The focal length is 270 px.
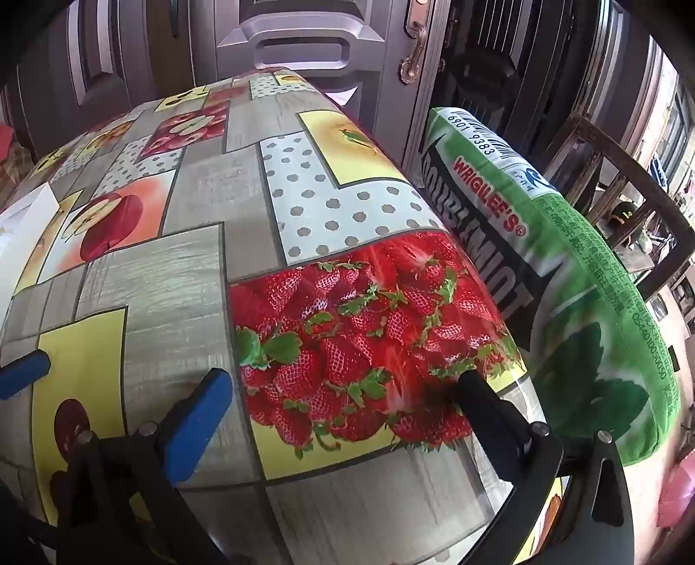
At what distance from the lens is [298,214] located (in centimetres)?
16.5

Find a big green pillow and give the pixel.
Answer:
[578, 278]

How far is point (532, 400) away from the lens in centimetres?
10.7

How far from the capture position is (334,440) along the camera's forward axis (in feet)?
0.32

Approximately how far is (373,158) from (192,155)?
18.1cm

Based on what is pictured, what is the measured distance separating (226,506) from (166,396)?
0.06 metres

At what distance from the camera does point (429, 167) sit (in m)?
0.44

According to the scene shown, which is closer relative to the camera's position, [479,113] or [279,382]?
[279,382]

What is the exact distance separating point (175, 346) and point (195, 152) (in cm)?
21.1

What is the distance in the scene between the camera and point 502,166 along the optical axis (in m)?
0.30

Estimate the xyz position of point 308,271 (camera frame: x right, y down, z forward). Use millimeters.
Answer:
(-20, -12, 145)

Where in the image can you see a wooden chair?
[630, 174]

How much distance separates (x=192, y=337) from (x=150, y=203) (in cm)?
14.2

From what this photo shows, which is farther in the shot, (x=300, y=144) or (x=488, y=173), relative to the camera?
(x=488, y=173)

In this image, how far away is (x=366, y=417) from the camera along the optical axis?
10.3cm

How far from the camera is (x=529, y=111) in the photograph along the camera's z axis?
919 mm

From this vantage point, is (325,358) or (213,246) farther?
(213,246)

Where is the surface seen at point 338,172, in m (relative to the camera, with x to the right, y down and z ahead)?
(-0.005, -0.091, 0.186)

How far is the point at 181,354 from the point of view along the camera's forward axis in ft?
0.37
